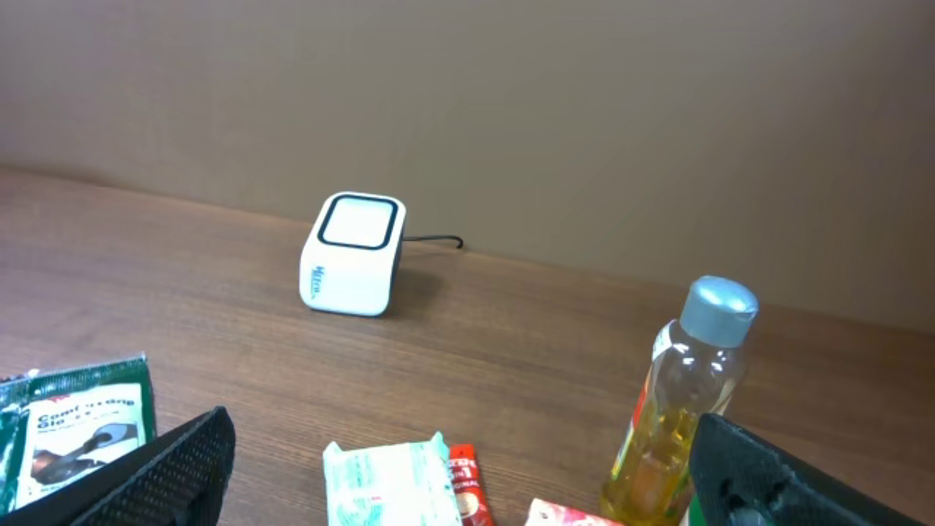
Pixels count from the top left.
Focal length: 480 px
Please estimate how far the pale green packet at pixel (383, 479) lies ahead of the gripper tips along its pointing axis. 0.119 m
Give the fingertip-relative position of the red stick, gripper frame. right 0.002 m, down 0.179 m, forward 0.141 m
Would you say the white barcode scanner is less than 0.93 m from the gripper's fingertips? yes
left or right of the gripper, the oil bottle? right
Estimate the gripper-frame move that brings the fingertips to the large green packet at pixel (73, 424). left 0.249 m, down 0.148 m, forward 0.156 m
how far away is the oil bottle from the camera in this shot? 0.240 m
